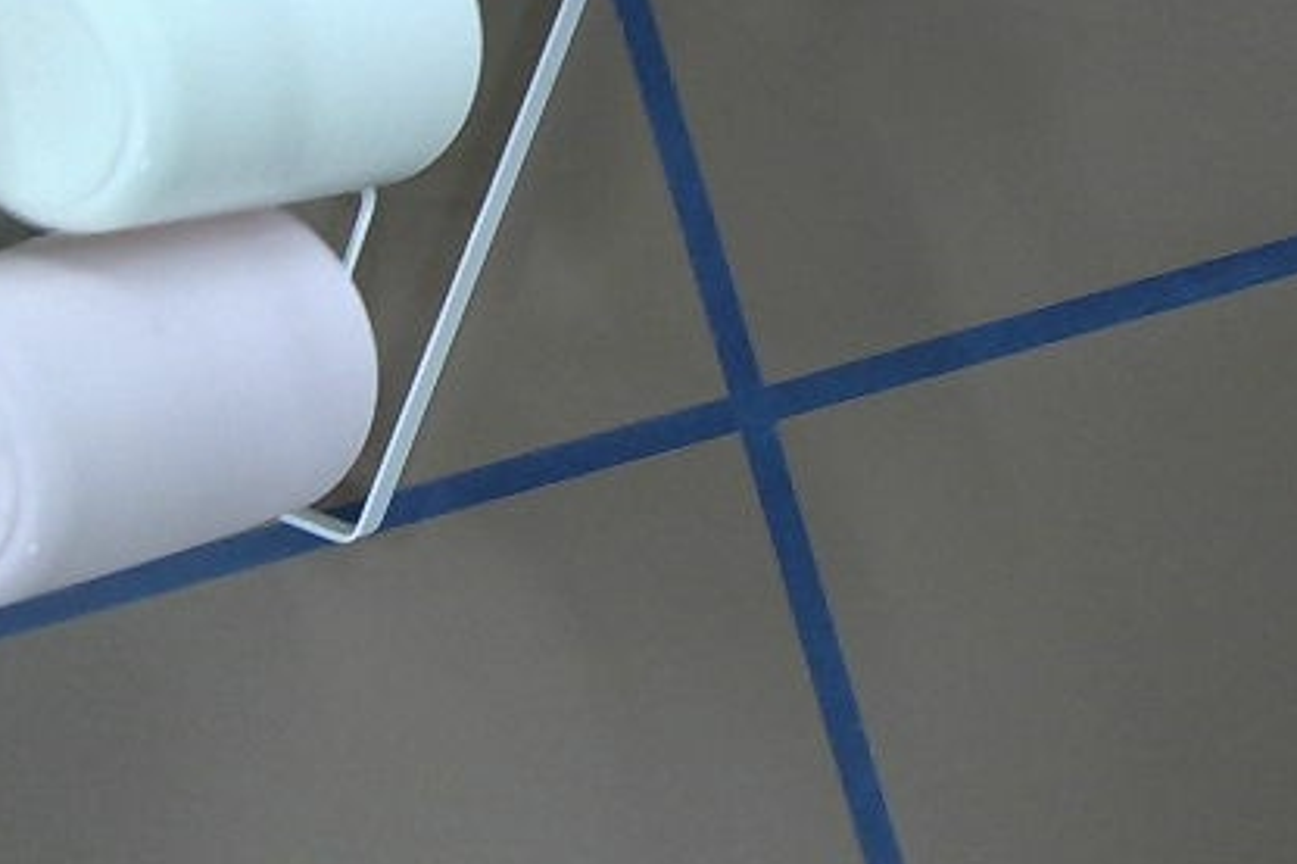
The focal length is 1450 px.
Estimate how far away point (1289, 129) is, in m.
0.38
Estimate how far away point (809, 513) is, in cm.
39.0
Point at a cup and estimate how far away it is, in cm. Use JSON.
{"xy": [54, 413], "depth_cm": 24.2}
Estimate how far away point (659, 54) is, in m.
0.40
